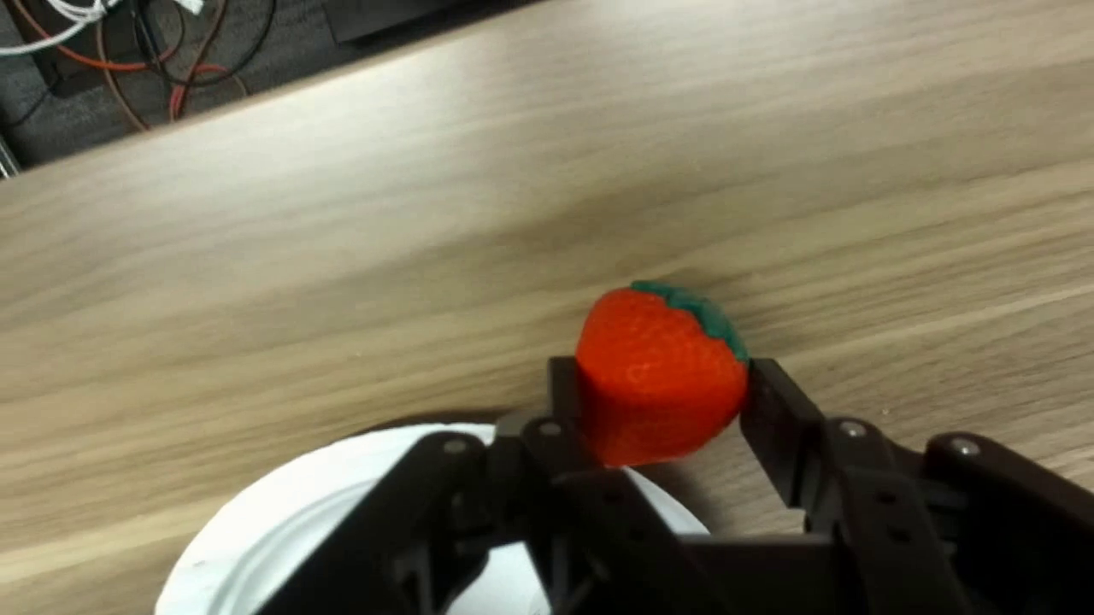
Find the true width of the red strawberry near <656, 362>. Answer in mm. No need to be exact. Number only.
42
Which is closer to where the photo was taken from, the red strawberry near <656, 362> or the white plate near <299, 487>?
red strawberry
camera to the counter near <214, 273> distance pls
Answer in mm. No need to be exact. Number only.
202
